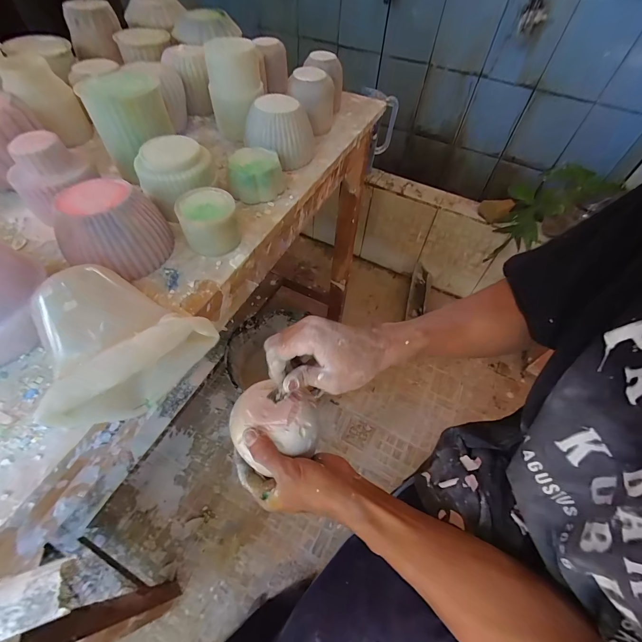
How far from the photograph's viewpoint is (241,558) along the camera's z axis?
0.805 m

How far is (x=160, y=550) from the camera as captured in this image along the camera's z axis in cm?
80.5

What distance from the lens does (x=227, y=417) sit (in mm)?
1007

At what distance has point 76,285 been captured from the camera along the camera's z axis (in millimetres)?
272

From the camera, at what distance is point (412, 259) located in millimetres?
1328

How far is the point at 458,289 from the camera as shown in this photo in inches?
50.96

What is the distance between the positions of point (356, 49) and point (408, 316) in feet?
3.587

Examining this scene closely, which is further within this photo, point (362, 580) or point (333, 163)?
point (333, 163)

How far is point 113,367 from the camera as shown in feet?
0.786

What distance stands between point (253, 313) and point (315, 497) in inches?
32.08

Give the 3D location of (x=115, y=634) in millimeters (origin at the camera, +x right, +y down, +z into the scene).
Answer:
(-317, 482, 486)

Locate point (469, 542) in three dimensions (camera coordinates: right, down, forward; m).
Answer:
(0.142, 0.211, 0.301)

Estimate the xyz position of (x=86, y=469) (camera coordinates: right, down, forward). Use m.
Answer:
(-0.223, 0.141, 0.300)

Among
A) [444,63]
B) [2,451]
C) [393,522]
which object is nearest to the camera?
[2,451]

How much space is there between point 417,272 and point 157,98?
1036 mm

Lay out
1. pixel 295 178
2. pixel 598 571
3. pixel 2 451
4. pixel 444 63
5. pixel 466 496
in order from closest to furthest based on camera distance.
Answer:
pixel 598 571, pixel 2 451, pixel 466 496, pixel 295 178, pixel 444 63

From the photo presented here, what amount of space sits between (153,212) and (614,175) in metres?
1.397

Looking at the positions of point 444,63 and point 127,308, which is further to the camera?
point 444,63

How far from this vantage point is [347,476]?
334 mm

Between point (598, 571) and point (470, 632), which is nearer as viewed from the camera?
point (598, 571)

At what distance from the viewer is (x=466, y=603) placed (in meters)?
0.263

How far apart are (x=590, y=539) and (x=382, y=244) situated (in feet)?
3.893

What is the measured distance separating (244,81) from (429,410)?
0.996 m
